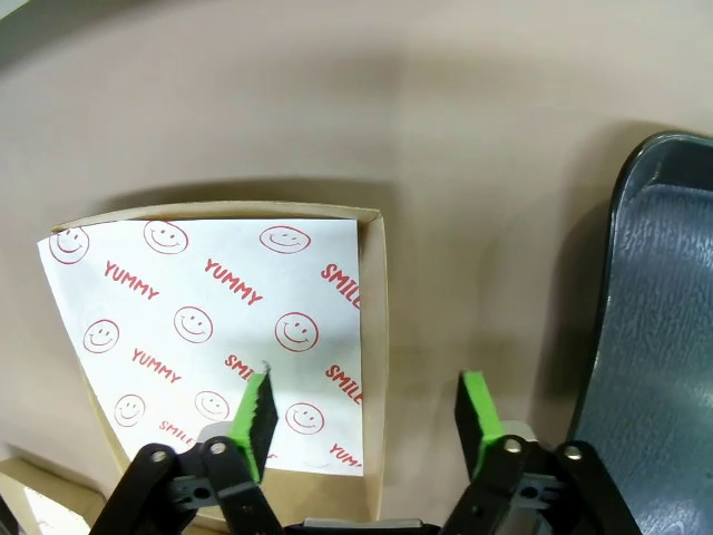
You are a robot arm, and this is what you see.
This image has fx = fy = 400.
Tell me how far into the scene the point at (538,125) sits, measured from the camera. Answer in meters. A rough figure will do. 0.12 m
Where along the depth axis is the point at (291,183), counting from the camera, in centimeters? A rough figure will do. 14 cm
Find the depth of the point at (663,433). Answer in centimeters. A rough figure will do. 16 cm
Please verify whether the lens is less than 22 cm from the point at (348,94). yes
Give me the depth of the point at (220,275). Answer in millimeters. 148 mm
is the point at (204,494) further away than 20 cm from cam no
